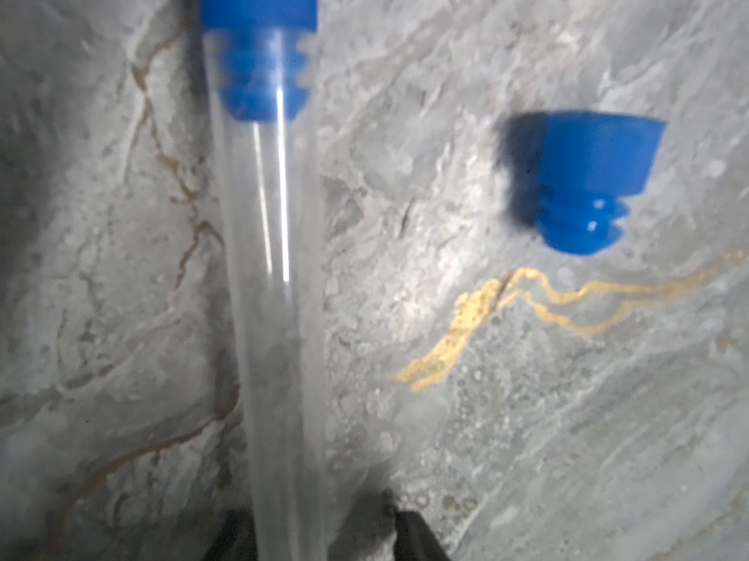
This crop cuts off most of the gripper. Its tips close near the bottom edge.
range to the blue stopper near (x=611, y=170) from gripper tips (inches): 3.4
